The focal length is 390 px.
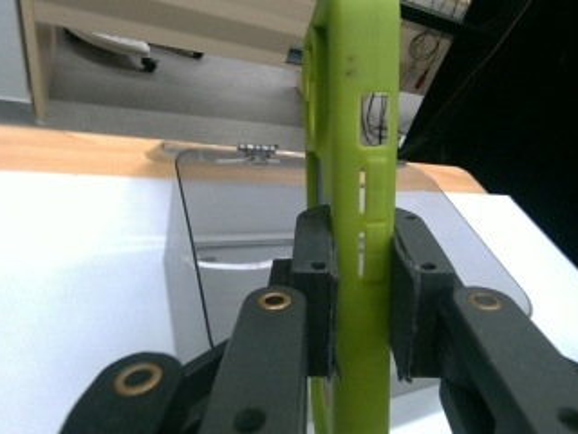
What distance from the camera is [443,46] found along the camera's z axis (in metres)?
1.57

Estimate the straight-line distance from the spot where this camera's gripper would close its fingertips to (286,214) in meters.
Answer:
0.26

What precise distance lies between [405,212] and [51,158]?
39.8 centimetres

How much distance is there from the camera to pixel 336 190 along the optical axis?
8.8 cm

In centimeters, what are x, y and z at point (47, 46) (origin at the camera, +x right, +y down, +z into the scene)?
(-84.5, -60.1, 143.4)

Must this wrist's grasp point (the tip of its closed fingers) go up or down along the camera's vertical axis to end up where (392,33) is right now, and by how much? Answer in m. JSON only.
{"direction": "up", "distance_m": 0.046}

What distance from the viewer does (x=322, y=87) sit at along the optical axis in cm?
11.0

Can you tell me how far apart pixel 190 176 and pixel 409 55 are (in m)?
1.53

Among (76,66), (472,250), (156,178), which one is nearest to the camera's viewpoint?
(472,250)

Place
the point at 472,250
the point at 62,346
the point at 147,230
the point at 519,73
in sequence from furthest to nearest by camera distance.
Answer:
the point at 519,73 > the point at 147,230 > the point at 472,250 > the point at 62,346

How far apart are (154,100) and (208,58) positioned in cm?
58.1

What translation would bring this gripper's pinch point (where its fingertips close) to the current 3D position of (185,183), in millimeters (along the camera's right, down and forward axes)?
(-95, -32, 187)

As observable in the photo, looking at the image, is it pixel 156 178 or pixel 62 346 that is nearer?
pixel 62 346

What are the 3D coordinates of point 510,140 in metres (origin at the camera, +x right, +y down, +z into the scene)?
(0.843, -0.293, 1.431)

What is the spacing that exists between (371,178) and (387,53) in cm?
2.6

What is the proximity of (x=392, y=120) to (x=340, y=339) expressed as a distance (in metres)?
0.05

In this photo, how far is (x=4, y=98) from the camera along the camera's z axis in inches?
50.93

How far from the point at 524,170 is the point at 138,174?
55.33 inches

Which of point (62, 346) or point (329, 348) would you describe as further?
point (62, 346)

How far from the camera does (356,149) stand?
8.5 centimetres

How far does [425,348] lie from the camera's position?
7.8 cm

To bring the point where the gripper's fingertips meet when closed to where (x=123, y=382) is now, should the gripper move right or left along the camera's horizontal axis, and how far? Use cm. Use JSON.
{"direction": "left", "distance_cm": 4.2}

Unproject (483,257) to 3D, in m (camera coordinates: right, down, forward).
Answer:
(0.154, 0.032, 0.300)

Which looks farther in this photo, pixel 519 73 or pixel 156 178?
pixel 519 73

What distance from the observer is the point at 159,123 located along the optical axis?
155.5cm

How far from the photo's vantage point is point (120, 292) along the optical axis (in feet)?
0.97

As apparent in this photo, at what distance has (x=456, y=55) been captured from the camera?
133.9 cm
